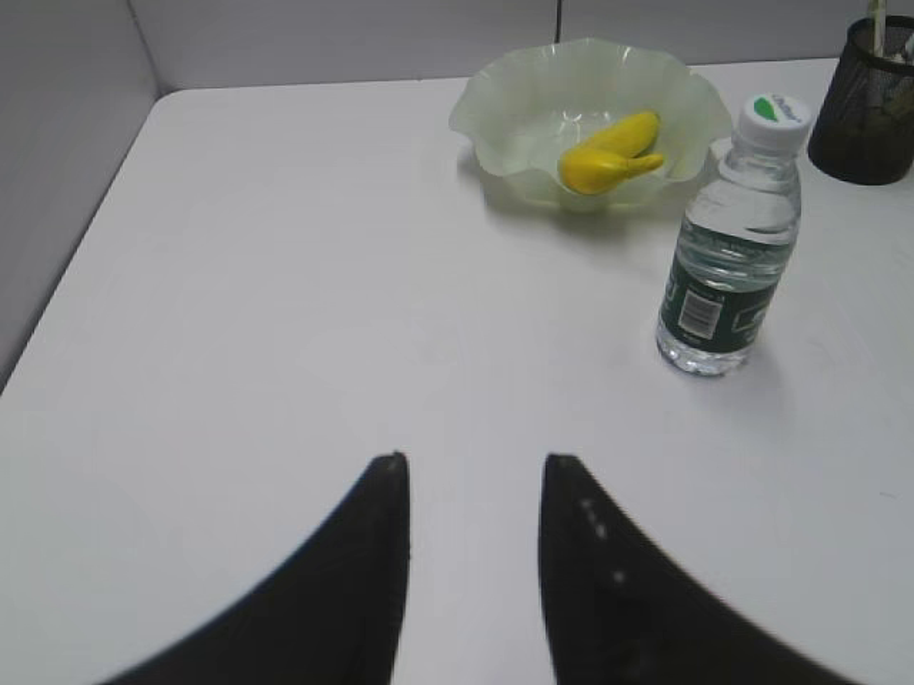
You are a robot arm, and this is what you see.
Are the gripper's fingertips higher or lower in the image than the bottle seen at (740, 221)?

Lower

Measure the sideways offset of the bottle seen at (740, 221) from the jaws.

Right by 13.9 cm

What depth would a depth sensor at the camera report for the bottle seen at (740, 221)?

35.9 cm

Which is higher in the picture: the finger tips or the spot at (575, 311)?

The spot at (575, 311)

